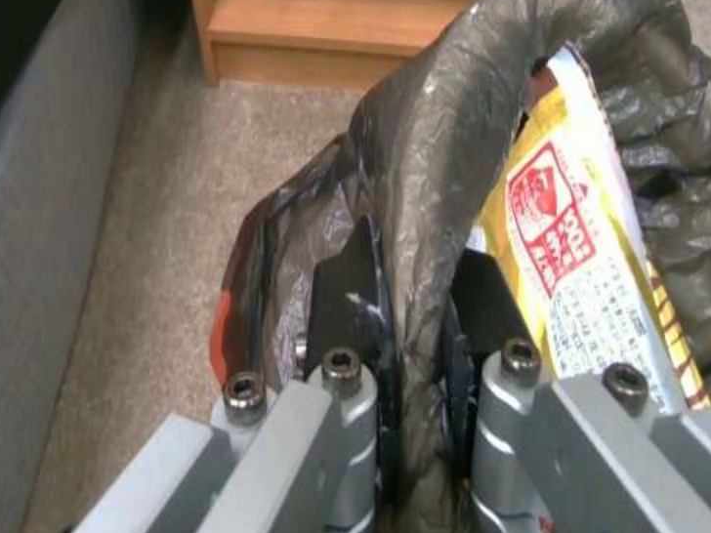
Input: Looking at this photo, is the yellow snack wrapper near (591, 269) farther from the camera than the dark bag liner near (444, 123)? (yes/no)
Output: yes
